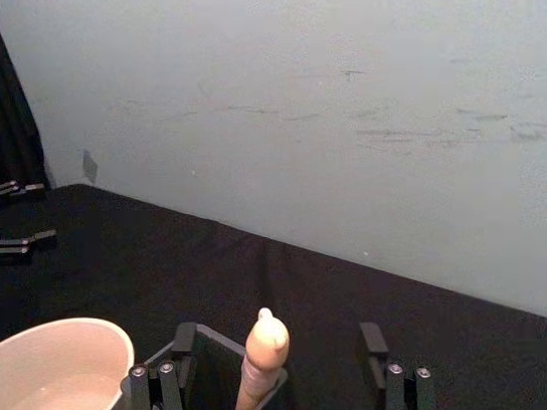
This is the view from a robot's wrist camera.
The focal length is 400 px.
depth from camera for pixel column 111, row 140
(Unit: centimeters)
72.8
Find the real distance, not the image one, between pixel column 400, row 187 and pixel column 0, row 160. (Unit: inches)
35.4
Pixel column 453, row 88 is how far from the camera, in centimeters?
34.8
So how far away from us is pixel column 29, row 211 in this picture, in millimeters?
746
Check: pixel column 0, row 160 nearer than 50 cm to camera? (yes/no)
No.
